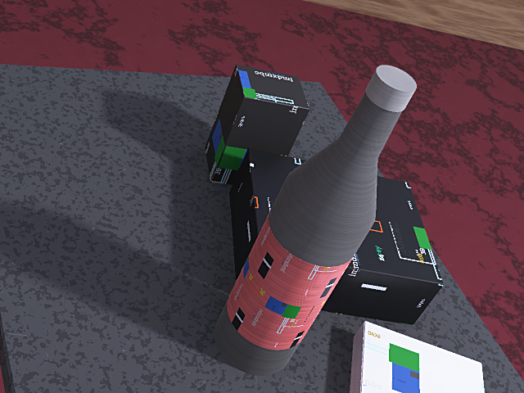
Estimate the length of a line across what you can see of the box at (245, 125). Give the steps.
Physical span ≈ 9.2 cm
Edges: (217, 115), (293, 143)
Apparent span = √((293 − 217)² + (143 − 115)²) = 81 px
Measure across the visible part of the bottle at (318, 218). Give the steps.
Physical span ≈ 7.2 cm
Edges: (277, 198), (362, 240)
Apparent span = √((362 − 277)² + (240 − 198)²) = 95 px
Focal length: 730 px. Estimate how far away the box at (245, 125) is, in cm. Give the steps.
Depth = focal length × physical span / apparent span = 730 × 9.2 / 81 = 82.9 cm
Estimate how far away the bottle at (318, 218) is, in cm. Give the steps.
Depth = focal length × physical span / apparent span = 730 × 7.2 / 95 = 55.3 cm
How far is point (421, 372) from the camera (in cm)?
68.8
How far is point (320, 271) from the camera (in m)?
0.57
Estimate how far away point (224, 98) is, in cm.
81.7
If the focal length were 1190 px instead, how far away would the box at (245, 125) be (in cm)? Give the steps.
Depth = focal length × physical span / apparent span = 1190 × 9.2 / 81 = 135.2 cm
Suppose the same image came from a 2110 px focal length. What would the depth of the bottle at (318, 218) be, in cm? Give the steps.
Depth = focal length × physical span / apparent span = 2110 × 7.2 / 95 = 159.9 cm
